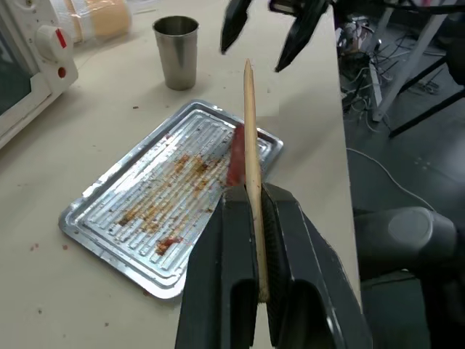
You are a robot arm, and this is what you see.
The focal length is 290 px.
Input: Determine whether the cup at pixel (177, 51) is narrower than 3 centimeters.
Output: no
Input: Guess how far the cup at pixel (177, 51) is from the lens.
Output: about 14.4 inches
